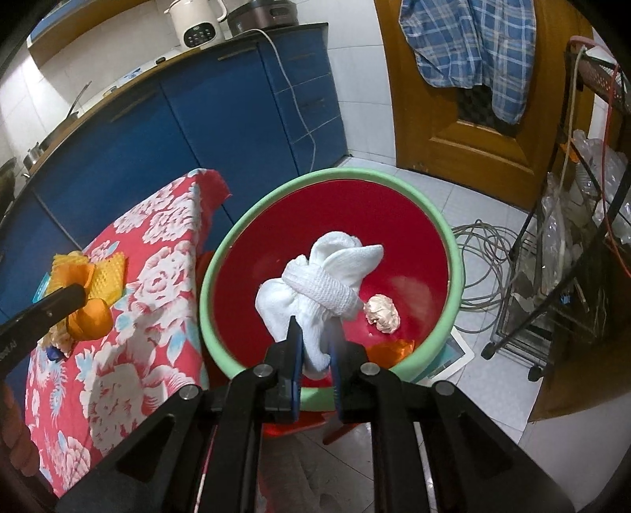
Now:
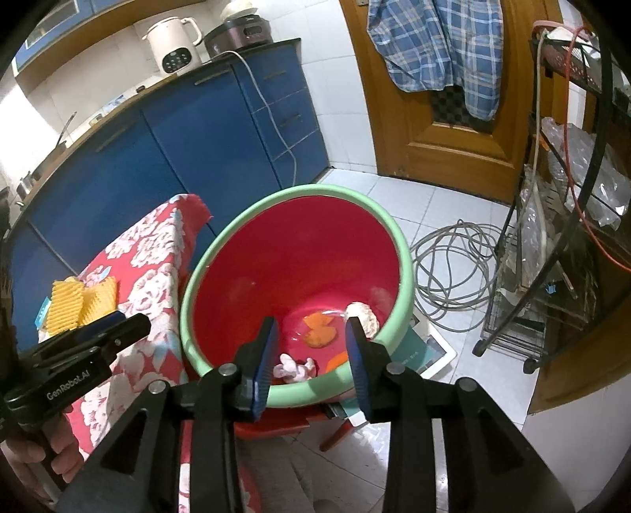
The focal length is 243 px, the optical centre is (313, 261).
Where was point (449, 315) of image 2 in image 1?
[462, 315]
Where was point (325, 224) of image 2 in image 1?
[361, 211]
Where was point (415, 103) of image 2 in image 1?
[441, 98]
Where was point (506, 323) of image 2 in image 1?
[519, 328]
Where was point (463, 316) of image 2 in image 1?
[475, 317]
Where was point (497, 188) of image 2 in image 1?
[516, 193]
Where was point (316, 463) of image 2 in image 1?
[322, 457]
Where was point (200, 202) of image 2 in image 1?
[219, 178]
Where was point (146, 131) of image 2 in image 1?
[164, 104]
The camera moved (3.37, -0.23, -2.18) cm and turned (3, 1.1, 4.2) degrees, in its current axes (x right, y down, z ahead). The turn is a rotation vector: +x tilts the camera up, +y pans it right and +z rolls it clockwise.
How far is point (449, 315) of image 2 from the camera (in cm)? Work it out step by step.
Same point in image 1: (462, 315)
Lens distortion: too large to triangulate
Estimated depth ≈ 65.6 cm
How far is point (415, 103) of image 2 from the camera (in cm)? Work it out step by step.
Same point in image 1: (441, 98)
Lens distortion: too large to triangulate
Estimated depth ≈ 76.7 cm
